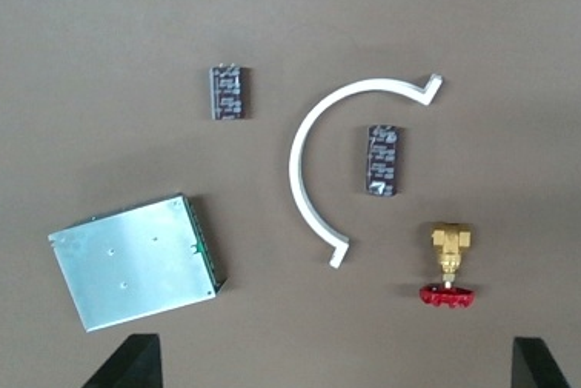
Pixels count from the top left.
Query: Along the gripper's axis, how far is the grey metal plate seen at (x=134, y=264) ahead of the jaws in inches? Format: JSON
Result: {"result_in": 14.5}
Query: Along the gripper's axis, how far is the white curved clip ahead of the jaws in inches? Format: JSON
Result: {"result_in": 14.6}
Query: left or right of the jaws: the grey metal plate seen at (x=134, y=264)
Format: JSON
Result: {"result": "left"}
Query: Compute the x-y correction (end-effector frame, no approach) needed to point the gripper at the white curved clip. [inches] Format: JSON Count right and down as positive.
Result: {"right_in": 1.9, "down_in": -2.9}
